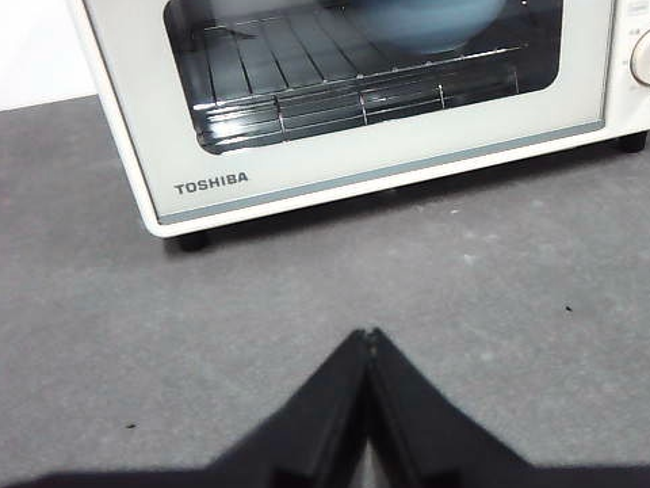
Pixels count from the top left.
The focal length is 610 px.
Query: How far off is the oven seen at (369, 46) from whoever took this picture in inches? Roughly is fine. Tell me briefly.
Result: Its depth is about 14 in.
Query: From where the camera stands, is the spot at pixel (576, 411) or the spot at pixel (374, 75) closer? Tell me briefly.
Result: I'd say the spot at pixel (576, 411).
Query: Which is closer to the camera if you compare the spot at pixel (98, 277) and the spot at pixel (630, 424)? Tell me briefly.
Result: The closer one is the spot at pixel (630, 424).
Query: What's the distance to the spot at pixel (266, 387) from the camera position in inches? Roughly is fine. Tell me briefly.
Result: It's roughly 12 in from the lens.
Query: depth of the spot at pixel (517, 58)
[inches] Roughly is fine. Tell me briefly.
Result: Around 14 in.
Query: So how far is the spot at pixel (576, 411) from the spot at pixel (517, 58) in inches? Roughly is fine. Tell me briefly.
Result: My estimate is 8 in.
